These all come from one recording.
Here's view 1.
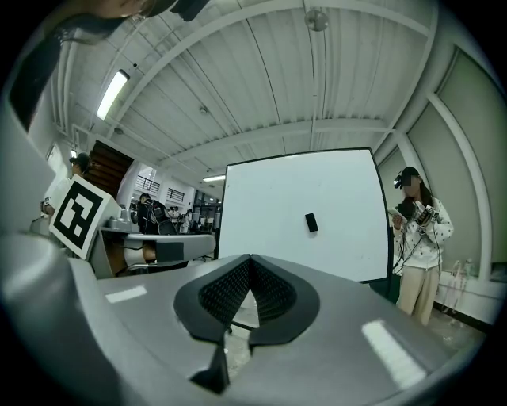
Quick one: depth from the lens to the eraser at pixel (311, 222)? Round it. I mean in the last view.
62 centimetres.

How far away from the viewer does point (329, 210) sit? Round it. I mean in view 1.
60 centimetres.

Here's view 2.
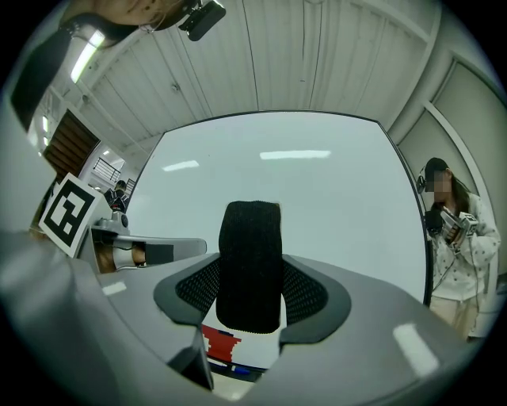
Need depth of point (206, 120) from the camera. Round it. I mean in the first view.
168 centimetres.

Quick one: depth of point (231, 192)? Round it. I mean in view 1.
88 centimetres.

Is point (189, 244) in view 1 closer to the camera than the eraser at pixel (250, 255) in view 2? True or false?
False.

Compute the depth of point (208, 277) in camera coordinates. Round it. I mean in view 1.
7 centimetres.

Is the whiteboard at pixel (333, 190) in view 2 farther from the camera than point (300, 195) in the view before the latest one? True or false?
False.

